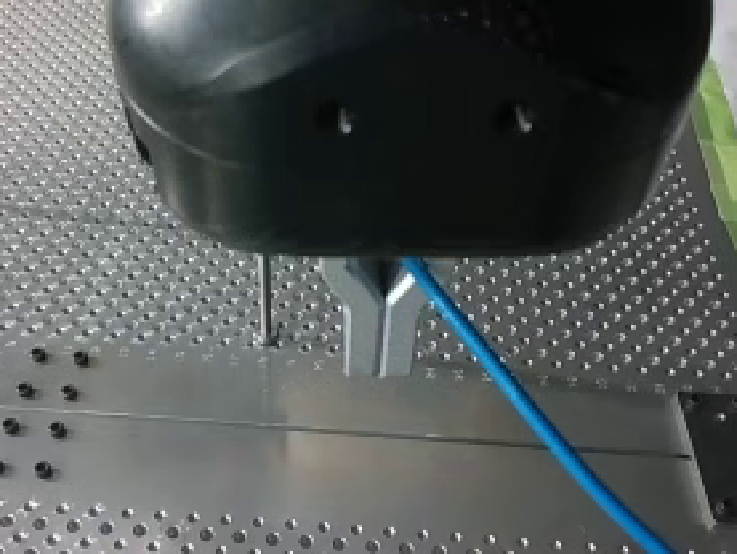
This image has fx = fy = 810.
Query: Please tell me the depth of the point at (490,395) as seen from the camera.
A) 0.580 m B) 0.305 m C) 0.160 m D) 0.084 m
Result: A)
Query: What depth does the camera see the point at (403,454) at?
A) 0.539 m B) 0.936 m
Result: A)
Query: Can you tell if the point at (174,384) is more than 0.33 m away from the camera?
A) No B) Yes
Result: B)
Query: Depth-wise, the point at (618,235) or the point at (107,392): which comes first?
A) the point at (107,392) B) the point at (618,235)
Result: A)
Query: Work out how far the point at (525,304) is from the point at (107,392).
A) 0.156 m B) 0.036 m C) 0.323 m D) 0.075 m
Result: C)
